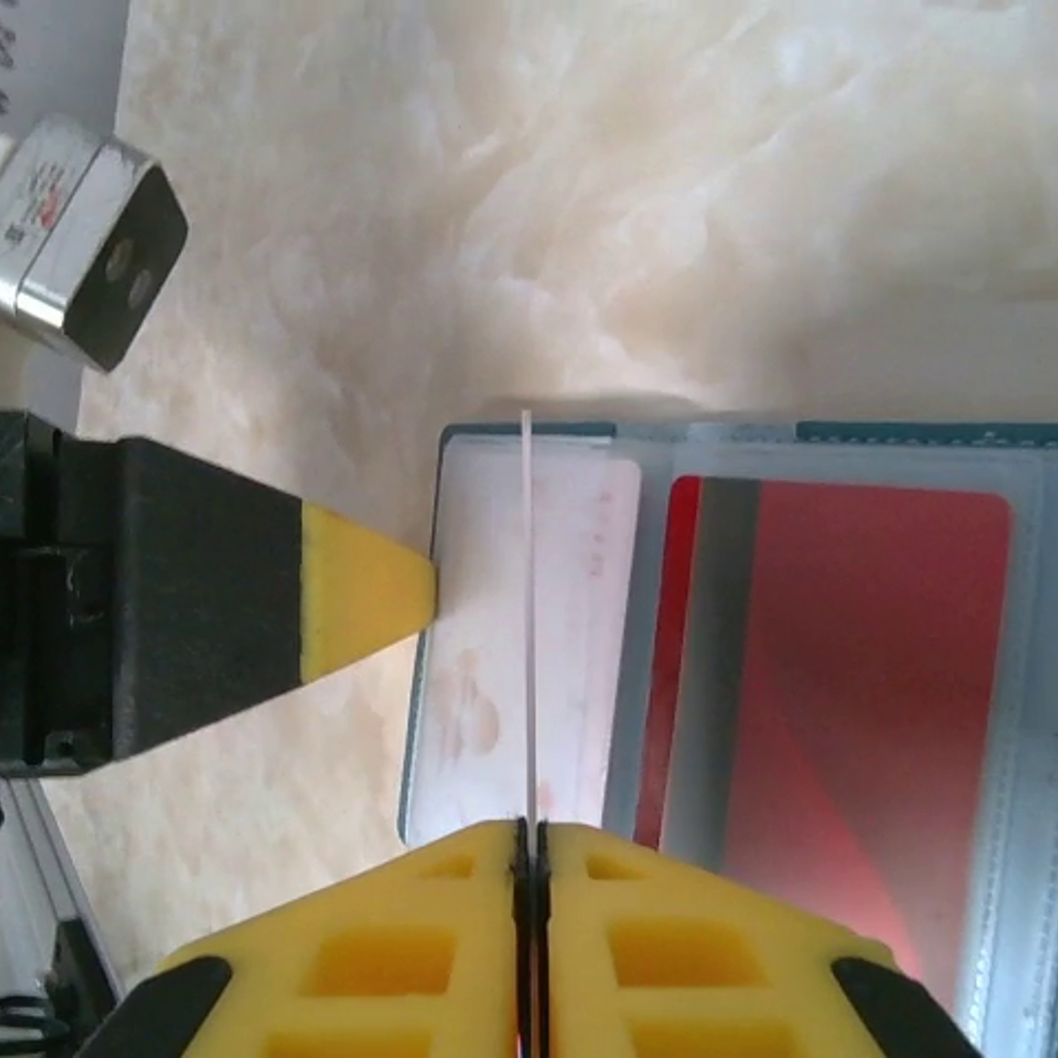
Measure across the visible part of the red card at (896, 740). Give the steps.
Real size ≈ 3.7 cm
Edge pixels: (739, 724), (983, 750)
Size in the image = √((983 - 739)² + (750 - 724)²) = 245 px
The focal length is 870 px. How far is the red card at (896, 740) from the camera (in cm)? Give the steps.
Depth = focal length · real size / size in the image = 870 · 3.7 / 245 = 13.1 cm
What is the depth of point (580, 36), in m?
0.187
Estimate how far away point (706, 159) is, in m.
0.160
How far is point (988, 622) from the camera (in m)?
0.119
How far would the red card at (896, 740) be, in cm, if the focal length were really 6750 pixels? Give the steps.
Depth = focal length · real size / size in the image = 6750 · 3.7 / 245 = 101.9 cm
